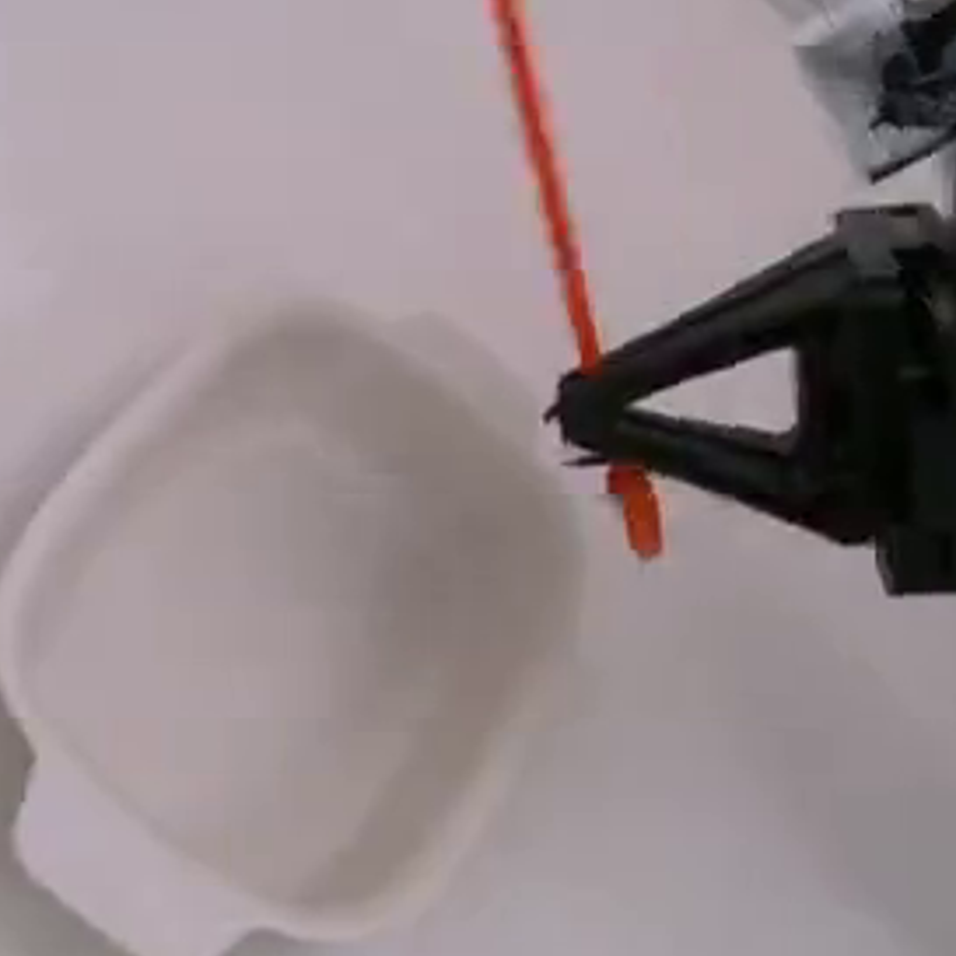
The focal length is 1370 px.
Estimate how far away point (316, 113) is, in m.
0.568
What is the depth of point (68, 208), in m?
0.464
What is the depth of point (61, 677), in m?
0.368
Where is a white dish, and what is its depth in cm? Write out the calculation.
Position in the image: (281, 618)
Edge pixels: (66, 473), (495, 795)
Span in pixels = sqrt((495 - 66)**2 + (795 - 473)**2) = 536 px
Actual span ~ 14.9 cm
Distance = focal length * actual span / span in pixels = 1370 * 14.9 / 536 = 38.1 cm
